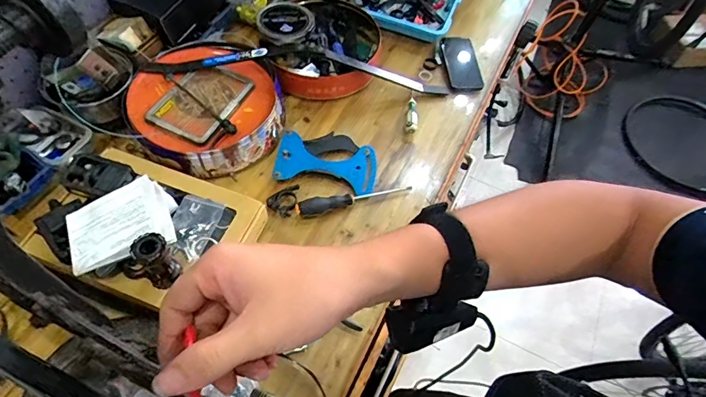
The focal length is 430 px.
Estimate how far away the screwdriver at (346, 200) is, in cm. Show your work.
Edges: (295, 210), (412, 187)
Real size across the view ≈ 22.2 cm
Size in the image = √((412 - 295)² + (210 - 187)²) = 119 px
Distance from the camera = focal length × real size / size in the image = 430 × 22.2 / 119 = 80.2 cm
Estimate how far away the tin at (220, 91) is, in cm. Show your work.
Edges: (124, 110), (285, 110)
Real size across the view ≈ 31.9 cm
Size in the image = 285 - 124 = 161 px
Distance from the camera = focal length × real size / size in the image = 430 × 31.9 / 161 = 85.2 cm
